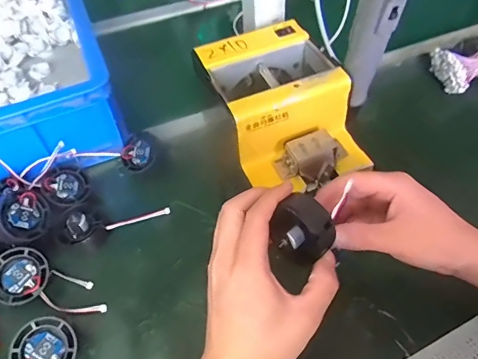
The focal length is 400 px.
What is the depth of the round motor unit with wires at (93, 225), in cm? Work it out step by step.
Endpoints: (60, 241), (168, 207)
True size ≈ 12.8 cm
Apparent size = sqrt((168 - 60)^2 + (241 - 207)^2) = 113 px
Distance from the camera = focal length * true size / apparent size = 400 * 12.8 / 113 = 45.3 cm
